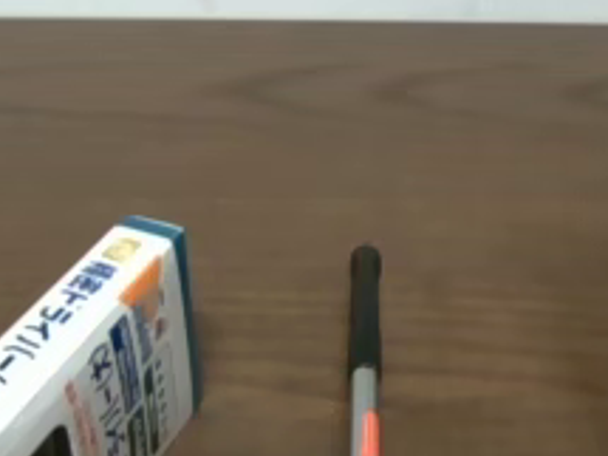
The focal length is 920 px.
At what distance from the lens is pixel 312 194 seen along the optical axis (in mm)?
448

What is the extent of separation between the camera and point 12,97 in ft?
1.737

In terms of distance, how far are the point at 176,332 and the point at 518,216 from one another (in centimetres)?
19.4

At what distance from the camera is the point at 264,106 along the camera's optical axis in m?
0.520

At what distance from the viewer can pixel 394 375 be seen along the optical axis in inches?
13.61

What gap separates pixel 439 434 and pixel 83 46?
367mm

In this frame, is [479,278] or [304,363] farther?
[479,278]

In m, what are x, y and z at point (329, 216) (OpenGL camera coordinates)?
(0.013, 0.005, -0.432)

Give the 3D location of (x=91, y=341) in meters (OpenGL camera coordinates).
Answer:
(-0.056, -0.031, -0.255)

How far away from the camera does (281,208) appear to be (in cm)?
43.9

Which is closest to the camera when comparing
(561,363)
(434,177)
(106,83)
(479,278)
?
(561,363)

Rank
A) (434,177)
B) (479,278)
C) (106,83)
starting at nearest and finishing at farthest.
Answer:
(479,278) < (434,177) < (106,83)

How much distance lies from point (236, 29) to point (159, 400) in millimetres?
350

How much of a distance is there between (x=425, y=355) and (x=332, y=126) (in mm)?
183

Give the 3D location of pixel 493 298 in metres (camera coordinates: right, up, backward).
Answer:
(0.080, -0.030, -0.380)

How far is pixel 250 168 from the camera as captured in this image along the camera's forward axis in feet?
1.535

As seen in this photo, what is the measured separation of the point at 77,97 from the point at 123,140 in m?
0.056

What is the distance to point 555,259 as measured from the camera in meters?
0.401

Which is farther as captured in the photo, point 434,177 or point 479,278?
point 434,177

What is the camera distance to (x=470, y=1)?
59.8 cm

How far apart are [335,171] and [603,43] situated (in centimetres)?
23.1

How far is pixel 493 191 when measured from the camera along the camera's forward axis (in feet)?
1.465
